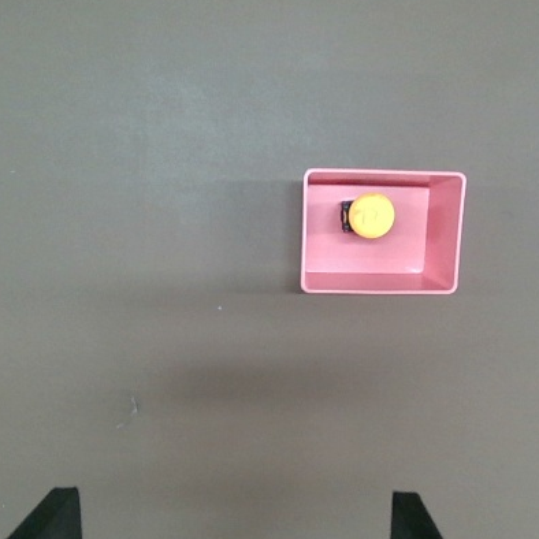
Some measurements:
How much should the hand move up or down, in its own frame, to line up with the button at 371,216? Round it.
0.11 m up

Before approaching the box at 449,248, how far must I move horizontally and vertically to be lined up? Round it.
0.18 m to the right and 0.08 m up

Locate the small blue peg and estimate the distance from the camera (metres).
This image doesn't seem to have a small blue peg in it.

